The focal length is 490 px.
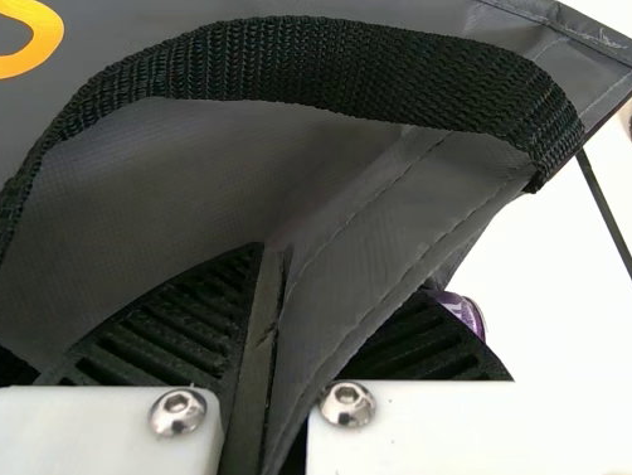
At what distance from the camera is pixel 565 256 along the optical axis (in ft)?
1.547

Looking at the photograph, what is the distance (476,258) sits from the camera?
1.411 feet

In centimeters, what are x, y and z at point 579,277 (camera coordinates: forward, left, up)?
(47.3, -25.7, -3.9)

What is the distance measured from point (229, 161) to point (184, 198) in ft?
0.080

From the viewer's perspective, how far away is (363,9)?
0.244 metres

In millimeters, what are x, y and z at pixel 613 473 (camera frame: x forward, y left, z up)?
(439, -265, -210)

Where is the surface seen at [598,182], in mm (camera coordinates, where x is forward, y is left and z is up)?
(514, -302, 59)

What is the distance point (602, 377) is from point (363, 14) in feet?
1.331

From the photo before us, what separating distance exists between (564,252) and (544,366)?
0.113 metres

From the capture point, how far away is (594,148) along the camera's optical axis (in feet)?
1.718

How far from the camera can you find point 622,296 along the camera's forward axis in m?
0.490

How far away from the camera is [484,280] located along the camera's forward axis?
0.428m

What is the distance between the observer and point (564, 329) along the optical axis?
45.2 centimetres

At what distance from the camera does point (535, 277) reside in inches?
17.77

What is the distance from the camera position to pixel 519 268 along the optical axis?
447 millimetres
